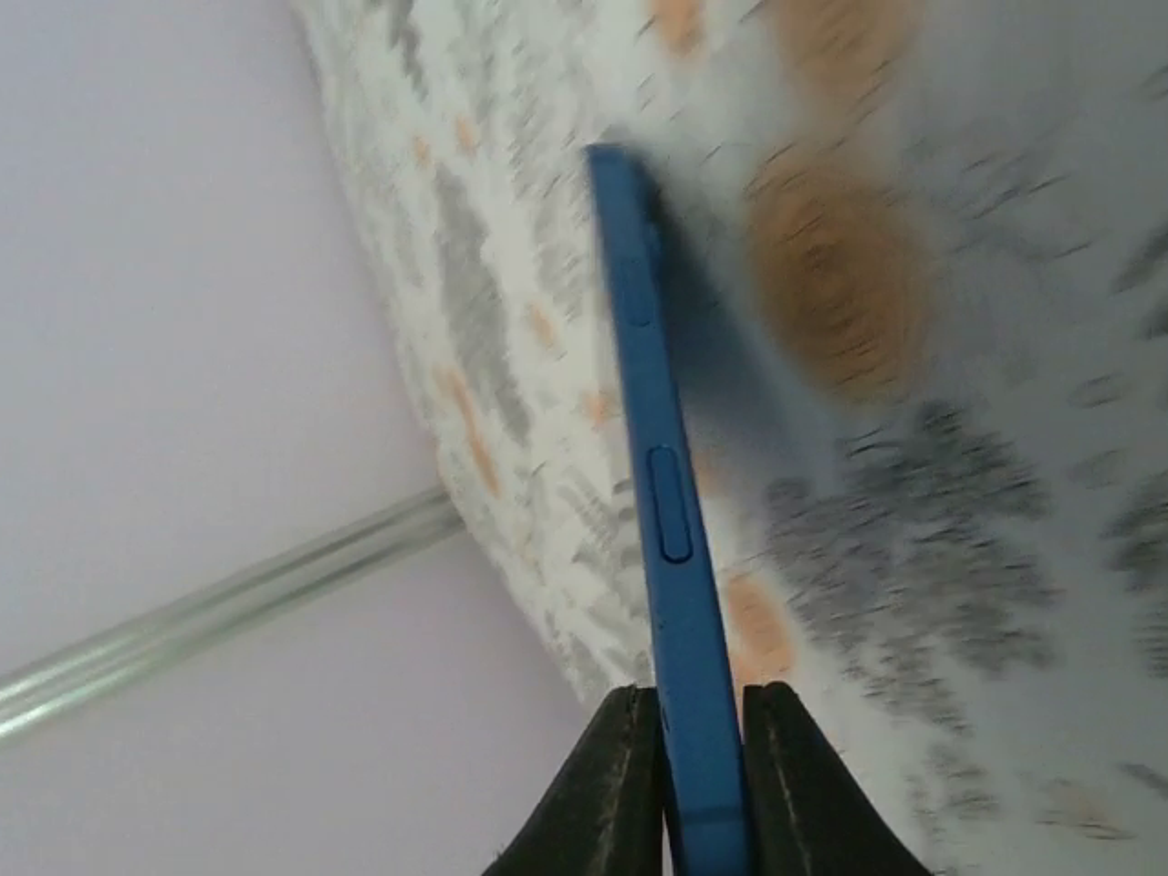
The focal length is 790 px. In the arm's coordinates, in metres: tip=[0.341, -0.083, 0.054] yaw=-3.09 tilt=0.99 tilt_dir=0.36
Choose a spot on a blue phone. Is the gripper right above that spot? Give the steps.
Blue phone: at (709, 807)
Going straight down, the gripper lands at: (990, 536)
Offset right in the picture ≈ 0.015 m, ignoring height (the point only appears left of the landing spot because of the viewpoint)
Offset up in the picture ≈ 0.014 m, ignoring height (the point only appears below the landing spot because of the viewpoint)
Picture right, in the arm's axes = (cos(yaw), sin(yaw)) = (cos(-3.09), sin(-3.09)) = (-0.999, -0.052)
Picture up, in the arm's axes = (-sin(yaw), cos(yaw)) = (0.052, -0.999)
Move = offset right × picture right + offset up × picture up = 0.015 × (-0.999, -0.052) + 0.014 × (0.052, -0.999) = (-0.014, -0.015) m
New position = tip + move = (0.341, -0.083) + (-0.014, -0.015) = (0.327, -0.098) m
Distance to move = √((-0.014)² + (-0.015)²) = 0.021 m
Lined up (within 0.02 m)? 0.021 ≥ 0.02, so no
